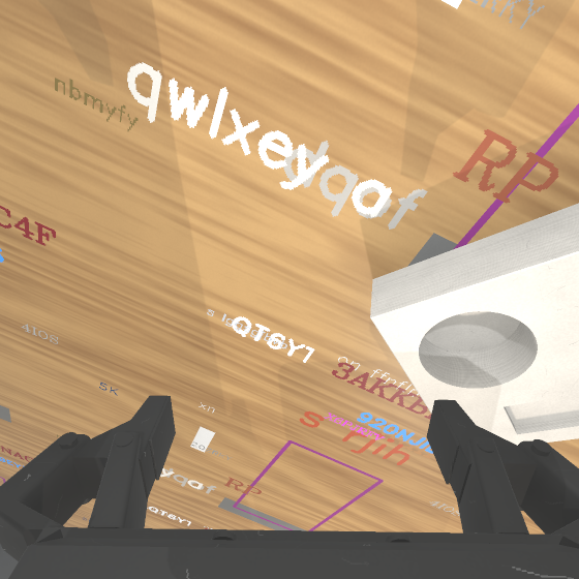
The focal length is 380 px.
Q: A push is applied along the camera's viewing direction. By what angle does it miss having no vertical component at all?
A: 51 deg
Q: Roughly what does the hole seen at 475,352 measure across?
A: 42 mm
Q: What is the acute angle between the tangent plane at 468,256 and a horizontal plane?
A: 90 deg
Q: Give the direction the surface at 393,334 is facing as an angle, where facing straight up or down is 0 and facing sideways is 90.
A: 0 deg
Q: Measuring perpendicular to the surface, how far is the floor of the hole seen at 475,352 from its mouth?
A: 21 mm
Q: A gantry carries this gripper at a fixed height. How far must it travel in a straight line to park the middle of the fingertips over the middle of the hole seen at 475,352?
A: 60 mm
